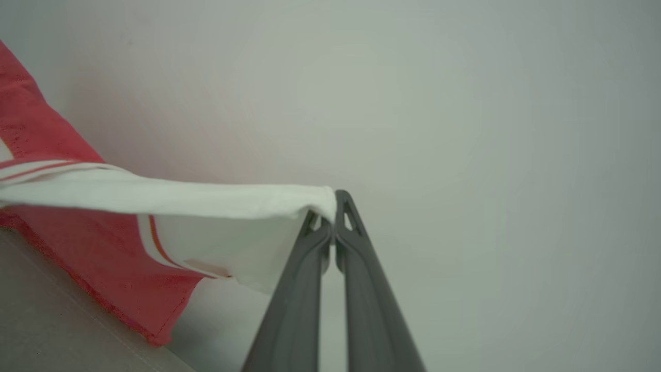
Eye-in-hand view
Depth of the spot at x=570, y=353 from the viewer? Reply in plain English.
Somewhere near 10.9 inches.
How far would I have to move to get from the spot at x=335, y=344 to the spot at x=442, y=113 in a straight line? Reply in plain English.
Close to 13.0 inches.
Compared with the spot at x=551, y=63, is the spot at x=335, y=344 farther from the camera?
Yes.
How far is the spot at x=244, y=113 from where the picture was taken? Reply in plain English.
About 10.0 inches from the camera.
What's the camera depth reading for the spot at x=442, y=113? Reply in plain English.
Its depth is about 8.6 inches.
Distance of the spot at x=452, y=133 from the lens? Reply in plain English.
Its depth is about 8.7 inches.
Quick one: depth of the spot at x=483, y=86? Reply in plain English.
Approximately 8.1 inches.
